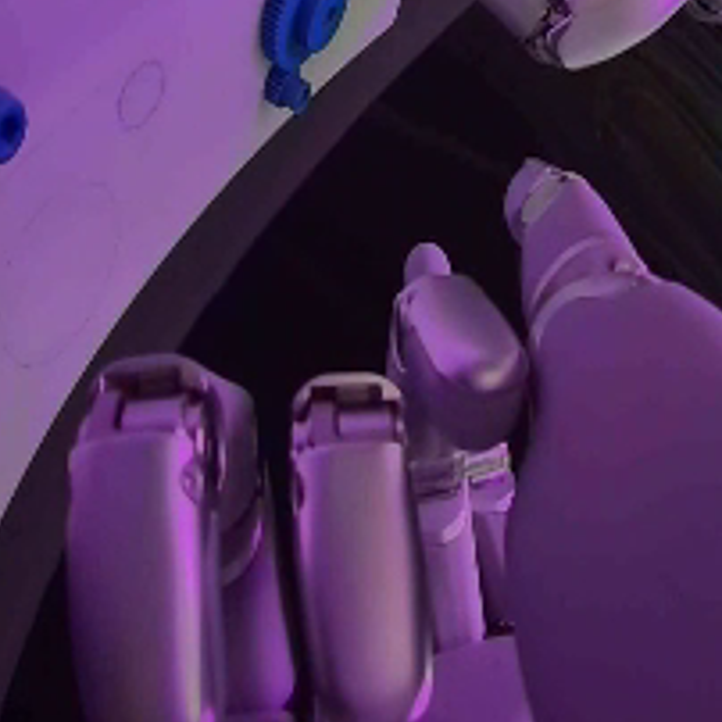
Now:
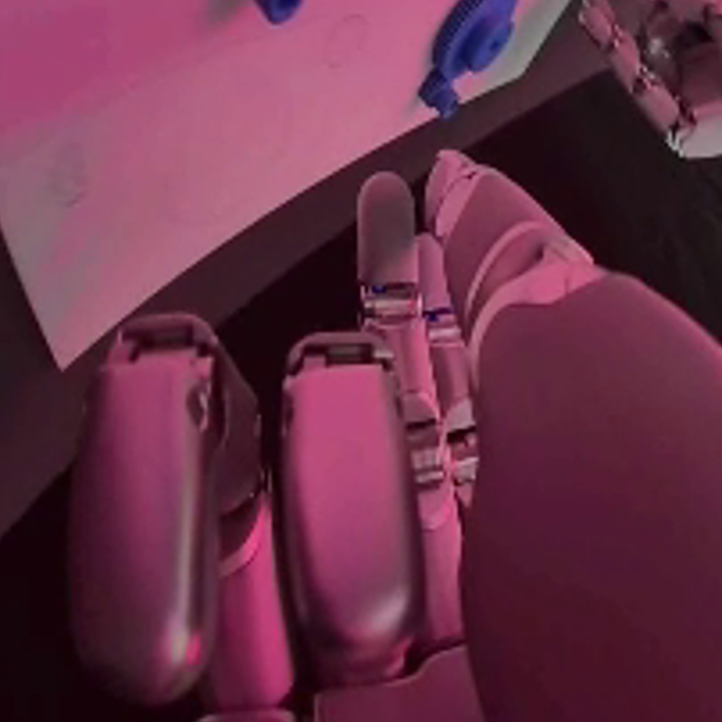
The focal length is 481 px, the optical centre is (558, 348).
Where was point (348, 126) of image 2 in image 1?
[190, 171]
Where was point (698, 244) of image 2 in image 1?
[639, 126]
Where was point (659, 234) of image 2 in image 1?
[595, 128]
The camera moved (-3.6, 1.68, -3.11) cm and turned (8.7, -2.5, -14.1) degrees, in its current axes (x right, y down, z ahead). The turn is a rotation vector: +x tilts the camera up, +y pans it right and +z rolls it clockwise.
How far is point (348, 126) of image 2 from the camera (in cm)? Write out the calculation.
Match in image 1: (190, 171)
Lens distortion: too large to triangulate
Depth by eye ≈ 23.3 cm
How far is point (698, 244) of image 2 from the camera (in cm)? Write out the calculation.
Match in image 1: (639, 126)
Lens distortion: too large to triangulate
Depth by eye ≈ 138.4 cm
